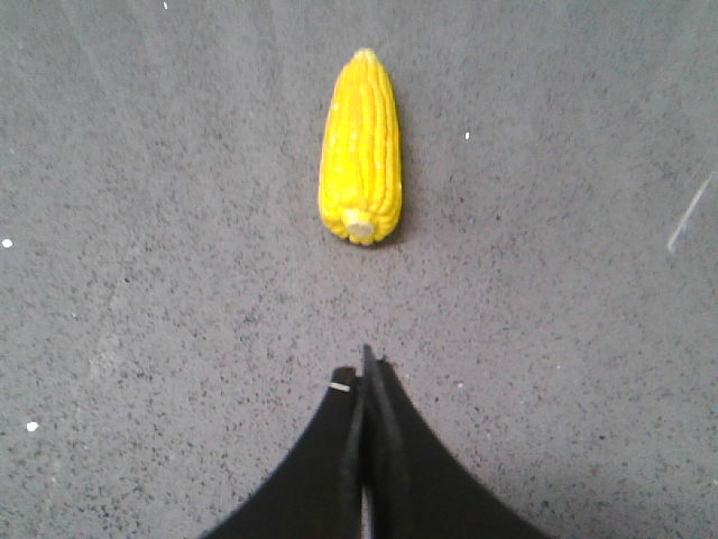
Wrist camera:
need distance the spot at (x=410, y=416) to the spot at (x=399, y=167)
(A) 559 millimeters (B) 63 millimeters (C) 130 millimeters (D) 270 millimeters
D
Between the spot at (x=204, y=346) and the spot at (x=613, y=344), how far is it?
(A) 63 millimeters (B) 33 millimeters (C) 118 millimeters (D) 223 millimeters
D
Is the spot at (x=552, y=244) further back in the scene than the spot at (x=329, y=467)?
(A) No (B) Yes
B
